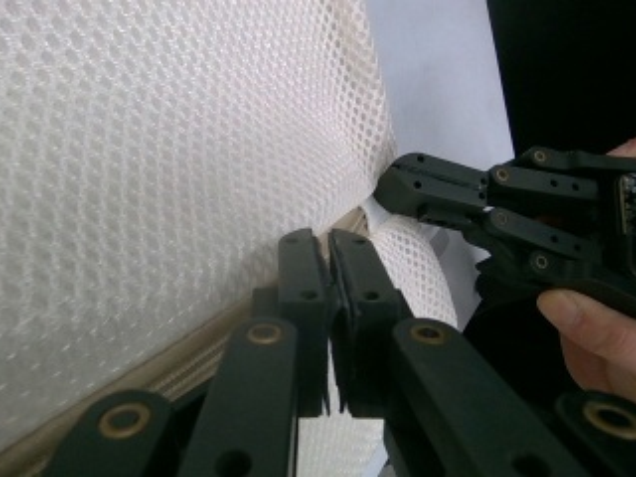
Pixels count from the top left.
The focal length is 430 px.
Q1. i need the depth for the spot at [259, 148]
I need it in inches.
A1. 4.9 inches

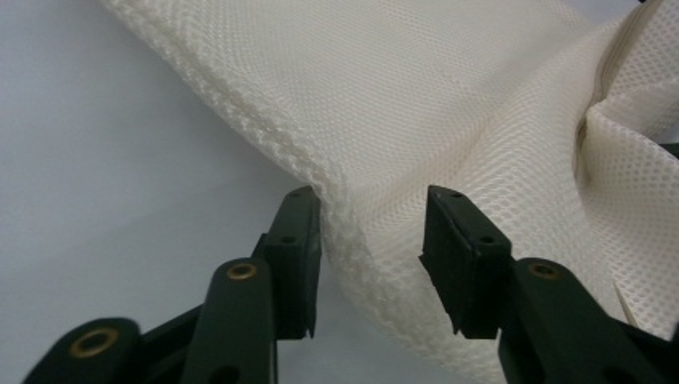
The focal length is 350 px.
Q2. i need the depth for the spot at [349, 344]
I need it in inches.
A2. 5.7 inches

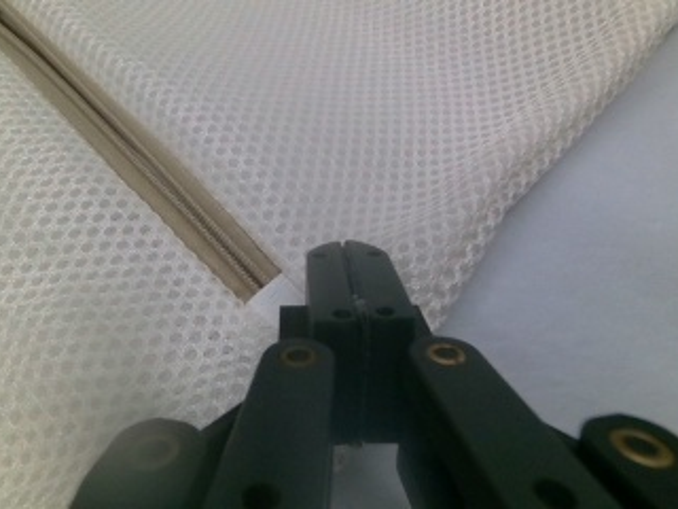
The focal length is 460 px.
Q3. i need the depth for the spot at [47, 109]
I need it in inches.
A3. 5.0 inches

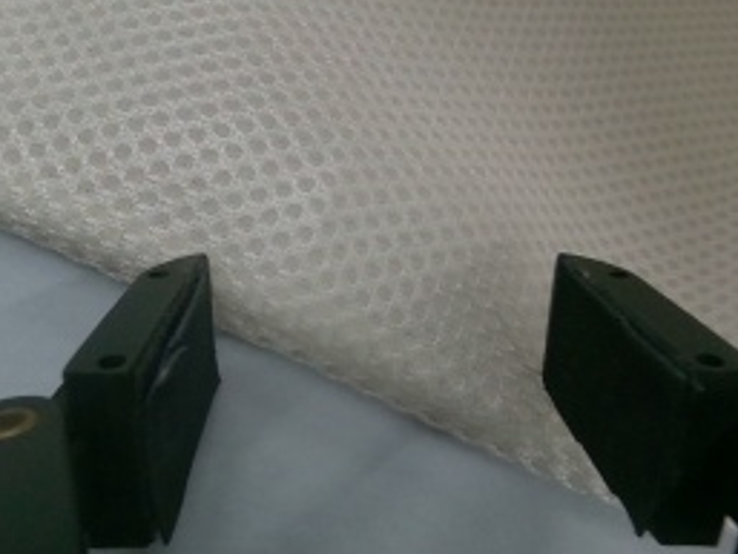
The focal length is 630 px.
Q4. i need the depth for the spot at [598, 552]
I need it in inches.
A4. 4.8 inches

